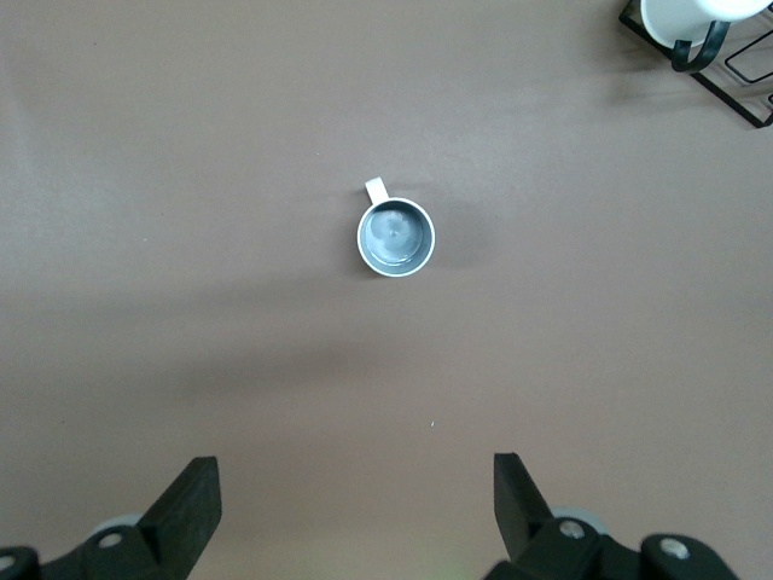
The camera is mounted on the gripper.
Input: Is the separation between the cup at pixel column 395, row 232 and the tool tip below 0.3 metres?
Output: no
